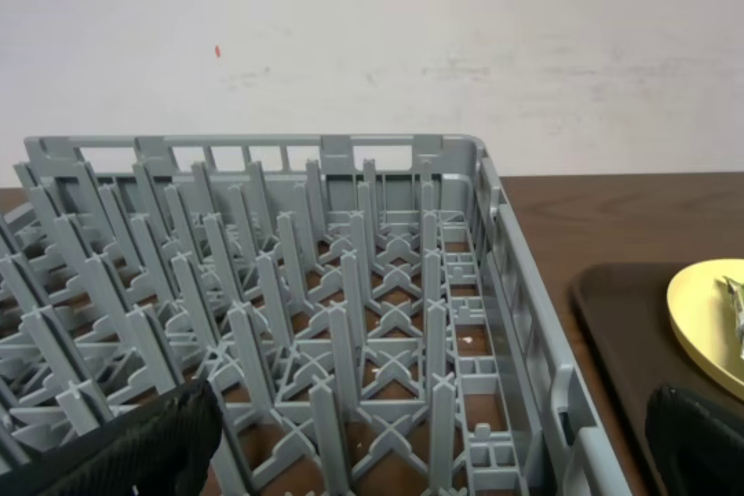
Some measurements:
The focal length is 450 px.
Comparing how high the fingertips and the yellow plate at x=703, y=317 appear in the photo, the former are lower.
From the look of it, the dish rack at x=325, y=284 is 0.385 metres from the camera.
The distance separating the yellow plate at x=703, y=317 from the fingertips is 0.348 metres.
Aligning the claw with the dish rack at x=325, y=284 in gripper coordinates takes 0.089 metres to the left and 0.125 metres down.
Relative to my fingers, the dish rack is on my left.
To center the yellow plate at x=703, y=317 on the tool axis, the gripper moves 0.223 metres to the right and 0.137 metres down.
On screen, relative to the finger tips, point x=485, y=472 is lower.
